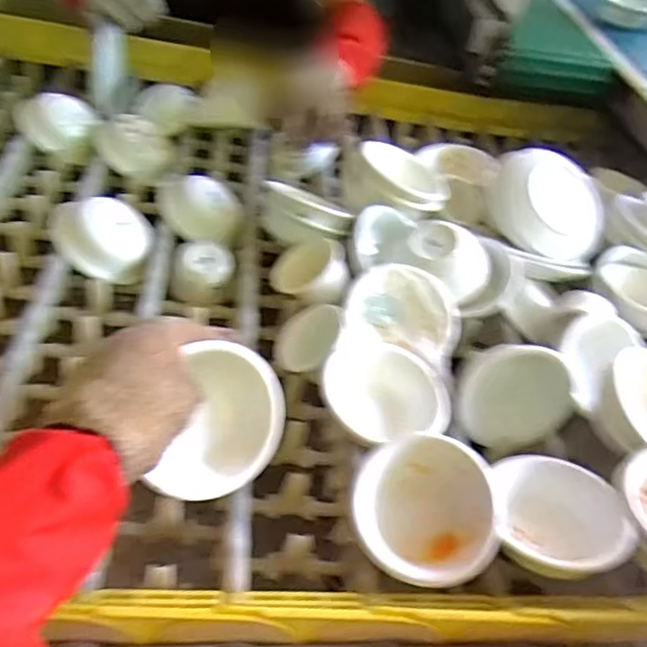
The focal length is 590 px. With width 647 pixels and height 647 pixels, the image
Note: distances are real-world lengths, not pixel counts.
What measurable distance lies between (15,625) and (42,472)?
0.069 metres

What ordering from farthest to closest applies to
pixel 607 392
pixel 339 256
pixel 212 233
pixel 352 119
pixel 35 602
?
1. pixel 352 119
2. pixel 212 233
3. pixel 339 256
4. pixel 607 392
5. pixel 35 602

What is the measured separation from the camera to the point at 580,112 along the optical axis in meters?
1.058

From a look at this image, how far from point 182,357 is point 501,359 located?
307 millimetres

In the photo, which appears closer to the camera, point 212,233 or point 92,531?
point 92,531

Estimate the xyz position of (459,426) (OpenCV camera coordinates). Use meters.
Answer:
(0.132, 0.100, 0.570)

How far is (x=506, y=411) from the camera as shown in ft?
1.879

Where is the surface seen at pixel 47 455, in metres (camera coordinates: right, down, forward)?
(-0.142, 0.068, 0.303)

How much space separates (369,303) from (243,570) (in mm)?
297

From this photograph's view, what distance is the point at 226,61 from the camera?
98.3cm

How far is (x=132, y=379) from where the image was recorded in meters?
0.364

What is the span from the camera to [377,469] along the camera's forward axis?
18.62 inches

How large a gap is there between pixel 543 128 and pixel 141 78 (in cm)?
71.9

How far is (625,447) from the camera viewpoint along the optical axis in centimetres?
53.3

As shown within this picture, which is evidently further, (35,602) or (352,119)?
(352,119)

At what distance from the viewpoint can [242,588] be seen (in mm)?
429

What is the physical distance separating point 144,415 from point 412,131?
85.0cm

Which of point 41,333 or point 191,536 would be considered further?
point 41,333

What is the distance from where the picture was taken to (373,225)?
2.231 ft

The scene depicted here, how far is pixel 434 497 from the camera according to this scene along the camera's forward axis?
1.604ft

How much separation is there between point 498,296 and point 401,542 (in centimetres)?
31.7

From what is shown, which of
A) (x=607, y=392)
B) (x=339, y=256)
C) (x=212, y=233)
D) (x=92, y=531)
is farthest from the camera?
(x=212, y=233)

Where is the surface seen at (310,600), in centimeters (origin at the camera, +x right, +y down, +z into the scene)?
(-0.9, 19.8, 42.1)
